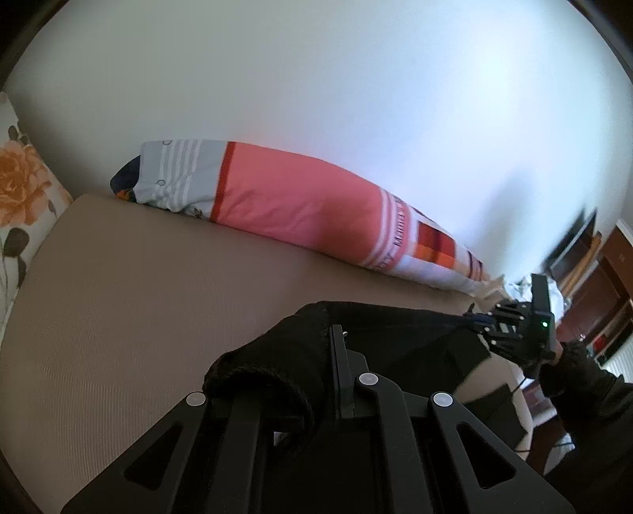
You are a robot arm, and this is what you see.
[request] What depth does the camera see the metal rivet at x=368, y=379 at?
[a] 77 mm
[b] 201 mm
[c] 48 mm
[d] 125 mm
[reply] a
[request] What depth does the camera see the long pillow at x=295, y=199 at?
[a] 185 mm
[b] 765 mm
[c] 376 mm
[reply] c
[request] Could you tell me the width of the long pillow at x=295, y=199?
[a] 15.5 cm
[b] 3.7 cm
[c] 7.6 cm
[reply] a
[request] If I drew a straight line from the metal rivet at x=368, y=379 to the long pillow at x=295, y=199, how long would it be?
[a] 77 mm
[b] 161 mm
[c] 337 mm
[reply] c
